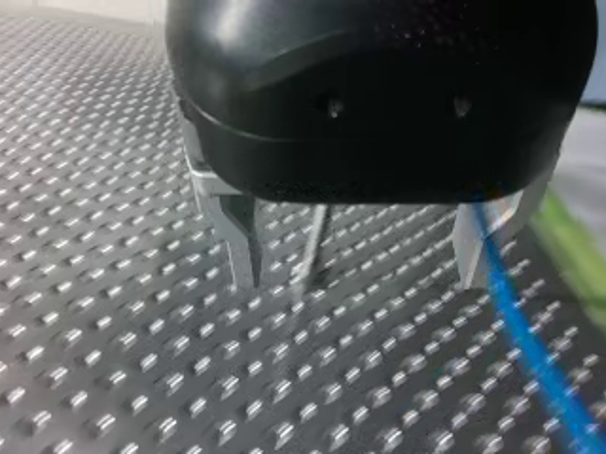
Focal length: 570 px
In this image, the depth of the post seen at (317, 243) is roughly 11 inches.
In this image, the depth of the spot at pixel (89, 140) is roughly 15 inches.
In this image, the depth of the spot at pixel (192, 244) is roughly 11 inches.
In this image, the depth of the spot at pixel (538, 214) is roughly 16 inches.
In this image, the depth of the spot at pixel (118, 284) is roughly 10 inches.
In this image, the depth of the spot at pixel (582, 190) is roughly 19 inches.
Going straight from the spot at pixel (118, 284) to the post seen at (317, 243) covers 4 inches.
